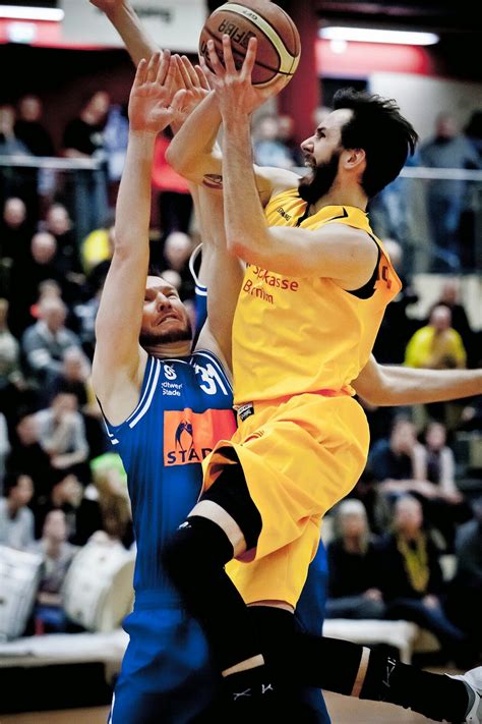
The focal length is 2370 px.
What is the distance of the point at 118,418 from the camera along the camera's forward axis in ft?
24.6

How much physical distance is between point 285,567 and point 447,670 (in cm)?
1017

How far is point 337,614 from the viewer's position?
17203 millimetres

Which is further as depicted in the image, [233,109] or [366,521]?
[366,521]

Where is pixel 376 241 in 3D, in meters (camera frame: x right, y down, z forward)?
(0.43, -0.38, 7.54)

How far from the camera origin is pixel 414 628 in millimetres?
17234

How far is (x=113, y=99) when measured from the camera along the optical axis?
1155 inches

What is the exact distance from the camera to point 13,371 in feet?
57.8

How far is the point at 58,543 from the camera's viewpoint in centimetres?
1628

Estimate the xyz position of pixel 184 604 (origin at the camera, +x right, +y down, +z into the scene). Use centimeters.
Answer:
(-16, 69, 681)

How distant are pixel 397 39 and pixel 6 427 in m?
16.4

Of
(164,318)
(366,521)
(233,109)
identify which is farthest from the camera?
(366,521)

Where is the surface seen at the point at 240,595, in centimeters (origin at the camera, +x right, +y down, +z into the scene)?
(0, 68, 690)

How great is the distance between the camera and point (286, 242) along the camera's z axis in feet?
22.9

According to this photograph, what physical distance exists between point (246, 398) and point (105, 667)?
8416 mm

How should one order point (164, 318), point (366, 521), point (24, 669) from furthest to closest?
point (366, 521) > point (24, 669) > point (164, 318)

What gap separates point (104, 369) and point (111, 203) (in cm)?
1179

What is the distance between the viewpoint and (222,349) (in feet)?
26.5

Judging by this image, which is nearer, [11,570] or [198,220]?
[198,220]

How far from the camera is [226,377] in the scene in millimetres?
7953

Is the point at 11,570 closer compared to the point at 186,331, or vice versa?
the point at 186,331

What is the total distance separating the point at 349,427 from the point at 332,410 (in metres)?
0.13

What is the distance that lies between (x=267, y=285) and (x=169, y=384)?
19.9 inches
